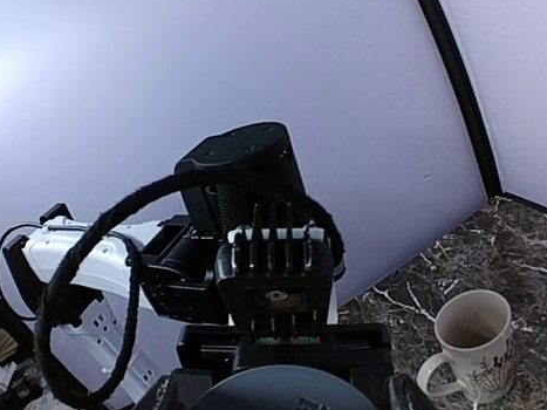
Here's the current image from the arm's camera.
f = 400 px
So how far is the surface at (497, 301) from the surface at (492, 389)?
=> I'd say 11.5 centimetres.
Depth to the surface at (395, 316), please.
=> I'd say 66.1 centimetres.
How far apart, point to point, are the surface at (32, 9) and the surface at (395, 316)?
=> roughly 81.2 centimetres
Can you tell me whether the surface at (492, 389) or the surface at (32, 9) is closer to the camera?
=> I'd say the surface at (492, 389).
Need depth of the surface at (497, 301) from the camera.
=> The camera is 41.4 centimetres from the surface at (497, 301).
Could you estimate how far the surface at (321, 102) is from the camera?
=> I'd say 69.6 centimetres.
